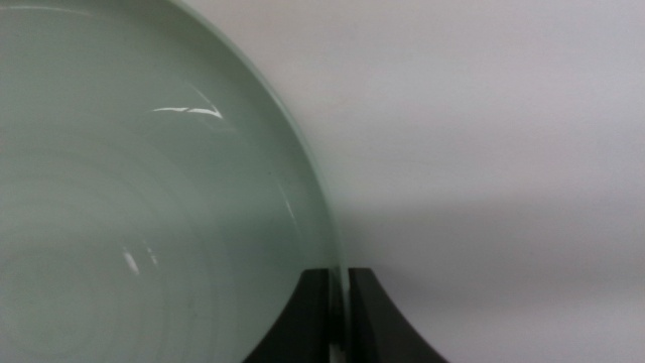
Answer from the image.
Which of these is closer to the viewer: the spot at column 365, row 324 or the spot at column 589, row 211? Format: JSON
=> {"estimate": "spot at column 365, row 324"}
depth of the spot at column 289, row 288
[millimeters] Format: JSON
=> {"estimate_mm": 125}
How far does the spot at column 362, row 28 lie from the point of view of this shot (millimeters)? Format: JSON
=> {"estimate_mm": 121}
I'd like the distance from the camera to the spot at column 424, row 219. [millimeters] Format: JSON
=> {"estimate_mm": 124}
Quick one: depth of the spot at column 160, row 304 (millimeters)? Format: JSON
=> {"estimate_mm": 127}
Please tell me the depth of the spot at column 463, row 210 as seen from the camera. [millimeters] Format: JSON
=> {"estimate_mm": 123}
